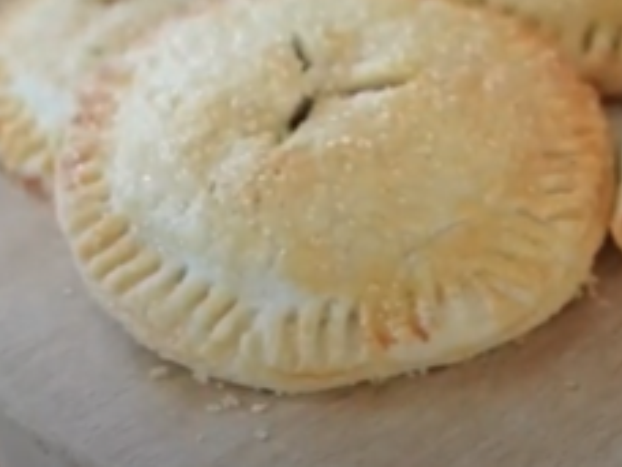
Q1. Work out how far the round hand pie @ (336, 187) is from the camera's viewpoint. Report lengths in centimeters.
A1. 55.9 cm.

